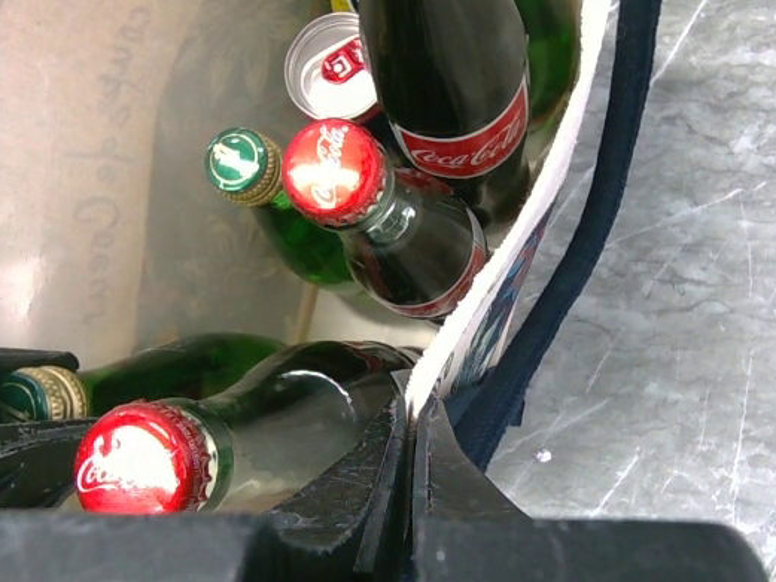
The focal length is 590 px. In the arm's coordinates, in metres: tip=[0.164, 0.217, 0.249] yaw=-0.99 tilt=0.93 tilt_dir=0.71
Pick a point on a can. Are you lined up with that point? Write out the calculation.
Can: pixel (329, 84)
Going straight down, the gripper lands at: (497, 386)
Offset right in the picture ≈ -0.064 m
Offset up in the picture ≈ 0.143 m
Picture right, in the arm's axes = (cos(yaw), sin(yaw)) = (cos(-0.99), sin(-0.99)) = (0.549, -0.836)
Picture up, in the arm's axes = (-sin(yaw), cos(yaw)) = (0.836, 0.549)
Move = offset right * picture right + offset up * picture up = -0.064 * (0.549, -0.836) + 0.143 * (0.836, 0.549) = (0.084, 0.132) m
Goal = tip + move = (0.164, 0.217) + (0.084, 0.132) = (0.248, 0.349) m
Distance to move = sqrt(0.084^2 + 0.132^2) = 0.156 m
Lined up (within 0.02 m)? 0.156 >= 0.02, so no
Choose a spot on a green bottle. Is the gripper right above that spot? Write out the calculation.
Green bottle: pixel (243, 160)
Going straight down, the gripper lands at: (497, 386)
Offset right in the picture ≈ -0.076 m
Offset up in the picture ≈ 0.090 m
Picture right, in the arm's axes = (cos(yaw), sin(yaw)) = (cos(-0.99), sin(-0.99)) = (0.549, -0.836)
Picture up, in the arm's axes = (-sin(yaw), cos(yaw)) = (0.836, 0.549)
Move = offset right * picture right + offset up * picture up = -0.076 * (0.549, -0.836) + 0.090 * (0.836, 0.549) = (0.034, 0.113) m
Goal = tip + move = (0.164, 0.217) + (0.034, 0.113) = (0.198, 0.330) m
Distance to move = sqrt(0.034^2 + 0.113^2) = 0.118 m
Lined up (within 0.02 m)? 0.118 >= 0.02, so no
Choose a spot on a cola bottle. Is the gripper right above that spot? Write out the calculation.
Cola bottle: pixel (446, 48)
Going straight down, the gripper lands at: (497, 386)
Offset right in the picture ≈ 0.004 m
Offset up in the picture ≈ 0.111 m
Picture right, in the arm's axes = (cos(yaw), sin(yaw)) = (cos(-0.99), sin(-0.99)) = (0.549, -0.836)
Picture up, in the arm's axes = (-sin(yaw), cos(yaw)) = (0.836, 0.549)
Move = offset right * picture right + offset up * picture up = 0.004 * (0.549, -0.836) + 0.111 * (0.836, 0.549) = (0.095, 0.058) m
Goal = tip + move = (0.164, 0.217) + (0.095, 0.058) = (0.259, 0.275) m
Distance to move = sqrt(0.095^2 + 0.058^2) = 0.111 m
Lined up (within 0.02 m)? 0.111 >= 0.02, so no
